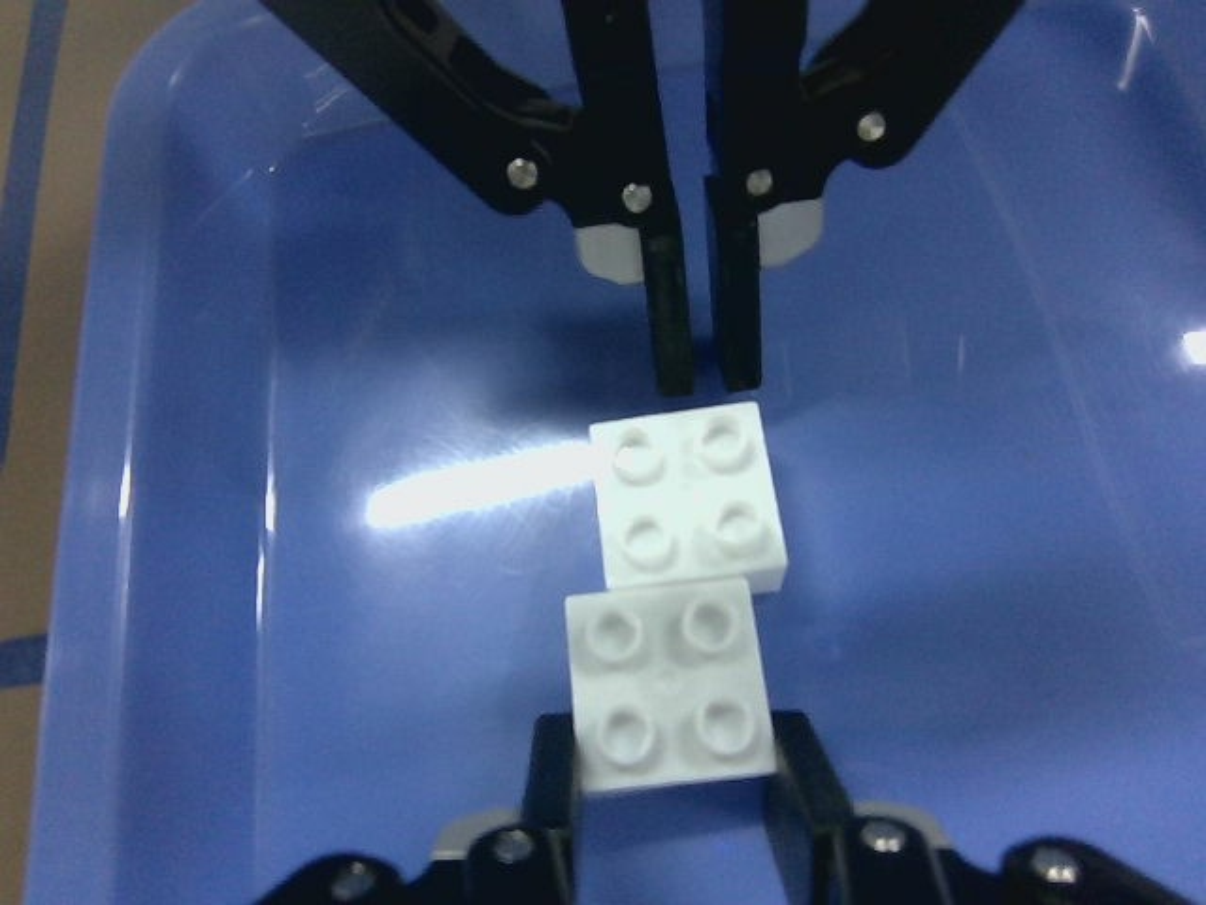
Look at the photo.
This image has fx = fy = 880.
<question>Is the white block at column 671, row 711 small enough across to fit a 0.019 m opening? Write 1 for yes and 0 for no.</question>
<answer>0</answer>
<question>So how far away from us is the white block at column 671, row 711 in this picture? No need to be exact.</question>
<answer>14 cm.</answer>
